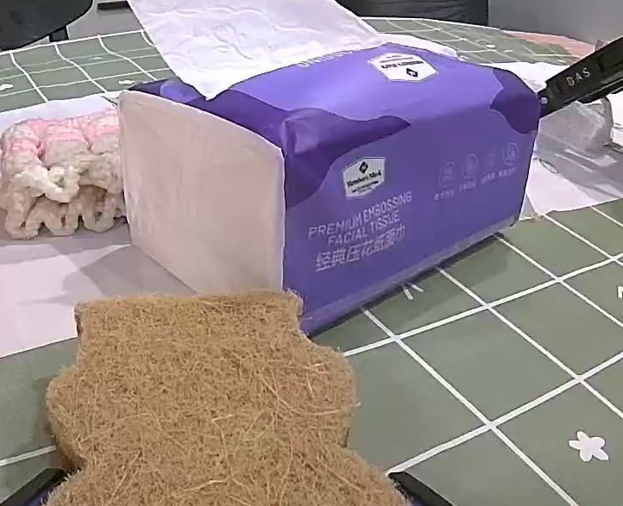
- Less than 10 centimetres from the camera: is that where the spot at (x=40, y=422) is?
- no
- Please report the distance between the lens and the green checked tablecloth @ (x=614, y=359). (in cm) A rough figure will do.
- 22 centimetres from the camera.
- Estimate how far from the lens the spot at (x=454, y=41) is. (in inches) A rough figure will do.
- I'd say 30 inches.
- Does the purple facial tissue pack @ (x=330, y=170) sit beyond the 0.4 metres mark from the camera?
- no
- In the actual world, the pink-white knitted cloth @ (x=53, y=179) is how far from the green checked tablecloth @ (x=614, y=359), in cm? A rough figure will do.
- It's about 23 centimetres.
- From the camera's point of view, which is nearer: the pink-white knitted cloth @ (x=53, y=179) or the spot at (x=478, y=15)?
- Should be the pink-white knitted cloth @ (x=53, y=179).
